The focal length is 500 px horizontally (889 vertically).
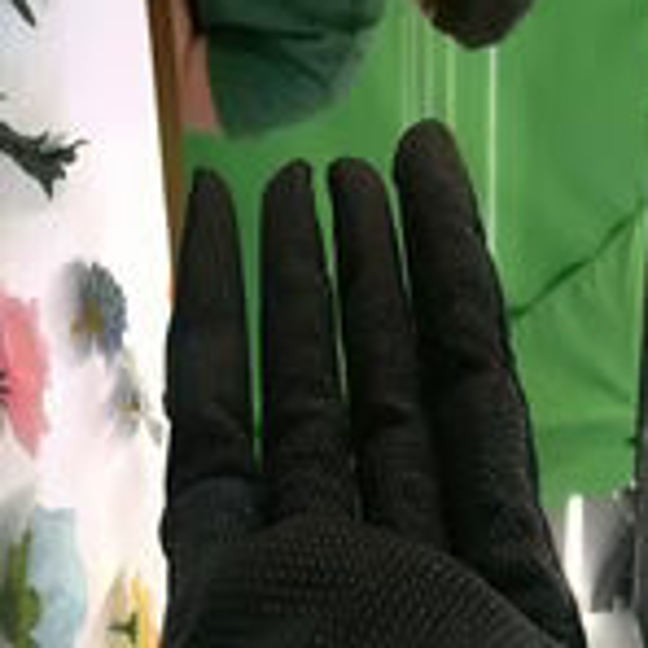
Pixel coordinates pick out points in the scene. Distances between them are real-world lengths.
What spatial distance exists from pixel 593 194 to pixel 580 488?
495 mm

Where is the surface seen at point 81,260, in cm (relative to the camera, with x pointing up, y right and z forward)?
(2.2, -14.8, 31.0)

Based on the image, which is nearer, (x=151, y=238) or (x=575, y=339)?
(x=151, y=238)

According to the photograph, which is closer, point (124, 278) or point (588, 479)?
point (124, 278)

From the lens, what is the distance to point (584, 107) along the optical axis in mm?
1307

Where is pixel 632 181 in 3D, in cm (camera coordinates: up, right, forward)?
(22.7, 87.6, 133.7)

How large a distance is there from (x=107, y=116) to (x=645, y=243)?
1461 mm

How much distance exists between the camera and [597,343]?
138.9cm

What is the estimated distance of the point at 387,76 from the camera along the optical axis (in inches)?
52.13

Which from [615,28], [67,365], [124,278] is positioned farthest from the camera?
[615,28]

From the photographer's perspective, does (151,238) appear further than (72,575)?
Yes

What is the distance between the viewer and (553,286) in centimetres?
138.5

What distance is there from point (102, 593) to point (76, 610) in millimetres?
92

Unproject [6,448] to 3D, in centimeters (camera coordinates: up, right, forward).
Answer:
(-3.4, -15.2, 24.7)

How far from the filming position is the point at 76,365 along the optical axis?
306 mm

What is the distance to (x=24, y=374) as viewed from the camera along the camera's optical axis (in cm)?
22.1

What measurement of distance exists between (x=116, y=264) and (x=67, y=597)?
0.493 ft

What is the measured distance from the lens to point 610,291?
1.367 m

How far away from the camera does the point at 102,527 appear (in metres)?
0.329

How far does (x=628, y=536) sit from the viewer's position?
289.3 cm

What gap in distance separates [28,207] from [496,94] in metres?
1.276

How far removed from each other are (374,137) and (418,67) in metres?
0.158

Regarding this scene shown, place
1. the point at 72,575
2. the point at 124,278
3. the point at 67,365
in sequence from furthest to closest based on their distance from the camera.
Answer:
the point at 124,278 > the point at 67,365 > the point at 72,575
